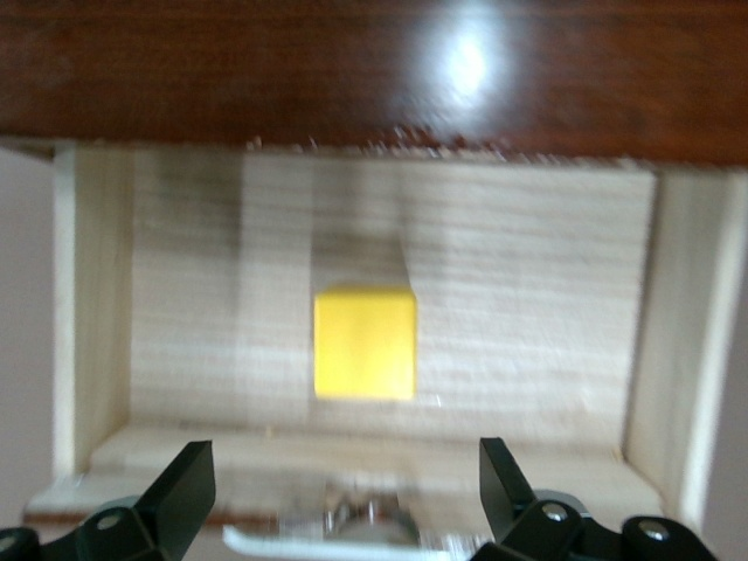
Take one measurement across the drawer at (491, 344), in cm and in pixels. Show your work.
Actual span ~ 32.8 cm
Edges: (57, 330), (726, 353)
Apparent span = sqrt((726 - 57)**2 + (353 - 330)**2) = 669 px
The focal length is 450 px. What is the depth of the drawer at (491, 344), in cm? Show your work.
Depth = focal length * actual span / apparent span = 450 * 32.8 / 669 = 22.1 cm
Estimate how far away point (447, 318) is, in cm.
26.4
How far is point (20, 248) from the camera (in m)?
0.271
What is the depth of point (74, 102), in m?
0.174
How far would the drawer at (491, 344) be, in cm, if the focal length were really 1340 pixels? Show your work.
Depth = focal length * actual span / apparent span = 1340 * 32.8 / 669 = 65.7 cm
